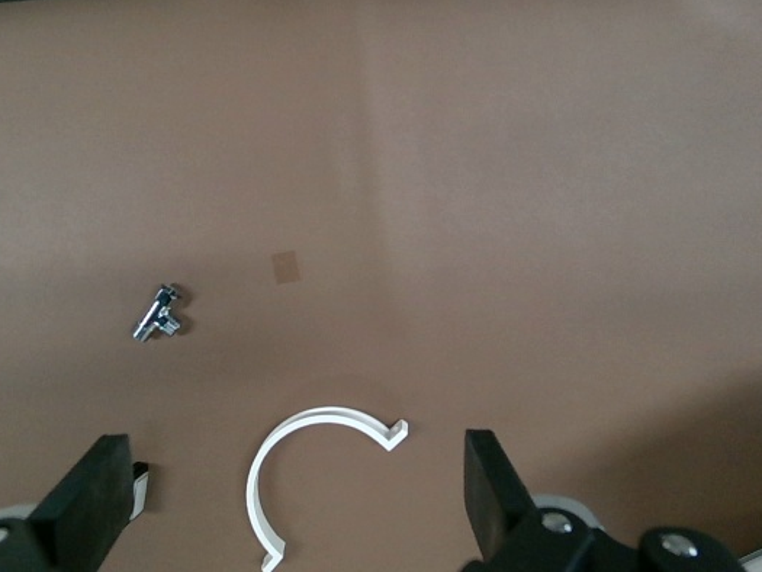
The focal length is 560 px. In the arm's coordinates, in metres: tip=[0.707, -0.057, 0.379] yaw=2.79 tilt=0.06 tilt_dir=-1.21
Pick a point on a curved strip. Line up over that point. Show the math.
Curved strip: pixel (256, 488)
Spot straight below the gripper: (341, 275)
Error right in the picture ≈ -0.088 m
Error up in the picture ≈ -0.206 m
Picture right, in the arm's axes = (cos(yaw), sin(yaw)) = (cos(2.79), sin(2.79)) = (-0.939, 0.344)
Picture up, in the arm's axes = (-sin(yaw), cos(yaw)) = (-0.344, -0.939)
Move = error right × picture right + error up × picture up = -0.088 × (-0.939, 0.344) + (-0.206) × (-0.344, -0.939) = (0.153, 0.163) m
Target = tip + move = (0.707, -0.057) + (0.153, 0.163) = (0.860, 0.106) m
Length of the move = √(0.153² + 0.163²) = 0.224 m
Lined up already (within 0.02 m)? 0.224 ≥ 0.02, so no
